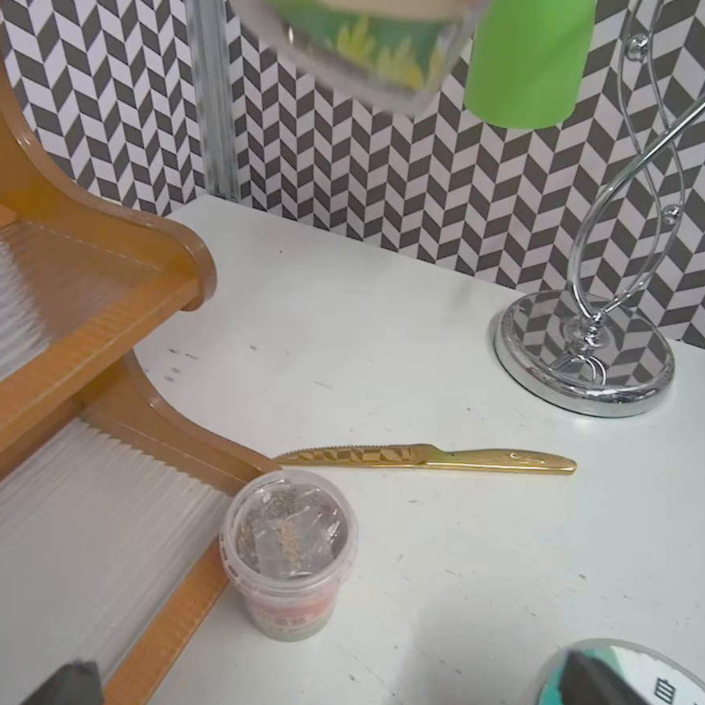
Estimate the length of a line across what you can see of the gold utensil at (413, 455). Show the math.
Real size ≈ 20.7 cm
Edges: (287, 452), (574, 461)
Size in pixels = sqrt((574 - 287)^2 + (461 - 452)^2) = 287 px
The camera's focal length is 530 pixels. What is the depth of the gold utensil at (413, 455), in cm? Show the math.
Distance = focal length * real size / size in pixels = 530 * 20.7 / 287 = 38.2 cm
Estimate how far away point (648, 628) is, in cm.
30.4
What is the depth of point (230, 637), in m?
0.293
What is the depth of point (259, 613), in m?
0.276
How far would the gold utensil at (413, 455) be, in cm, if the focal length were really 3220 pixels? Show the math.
Distance = focal length * real size / size in pixels = 3220 * 20.7 / 287 = 232.2 cm
